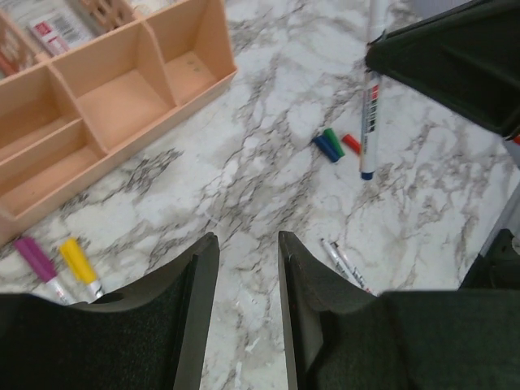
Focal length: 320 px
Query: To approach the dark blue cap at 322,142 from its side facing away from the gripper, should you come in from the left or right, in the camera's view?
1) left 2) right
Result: 2
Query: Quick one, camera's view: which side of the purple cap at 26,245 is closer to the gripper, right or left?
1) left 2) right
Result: 2
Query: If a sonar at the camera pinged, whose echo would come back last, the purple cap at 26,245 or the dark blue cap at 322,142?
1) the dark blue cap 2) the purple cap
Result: 1
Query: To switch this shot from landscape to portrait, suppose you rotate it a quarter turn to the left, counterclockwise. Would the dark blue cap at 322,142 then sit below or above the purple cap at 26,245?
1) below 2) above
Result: 2
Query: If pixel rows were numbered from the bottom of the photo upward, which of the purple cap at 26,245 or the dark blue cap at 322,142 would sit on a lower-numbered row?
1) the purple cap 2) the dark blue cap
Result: 1
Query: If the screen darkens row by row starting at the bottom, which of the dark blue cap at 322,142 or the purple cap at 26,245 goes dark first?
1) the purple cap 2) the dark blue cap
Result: 1
